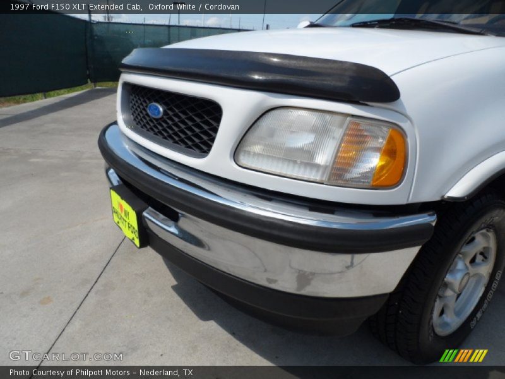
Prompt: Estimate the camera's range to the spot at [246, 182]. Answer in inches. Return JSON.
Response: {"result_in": 61.5}

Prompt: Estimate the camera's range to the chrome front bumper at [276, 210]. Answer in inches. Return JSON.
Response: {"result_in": 58.8}

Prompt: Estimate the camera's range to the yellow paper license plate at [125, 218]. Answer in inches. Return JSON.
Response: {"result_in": 75.4}

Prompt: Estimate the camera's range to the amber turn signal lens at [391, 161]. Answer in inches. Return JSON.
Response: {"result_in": 58.1}

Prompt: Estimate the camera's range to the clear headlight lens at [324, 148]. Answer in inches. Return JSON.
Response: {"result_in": 59.0}

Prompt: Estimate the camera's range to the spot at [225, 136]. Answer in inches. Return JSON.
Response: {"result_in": 62.4}

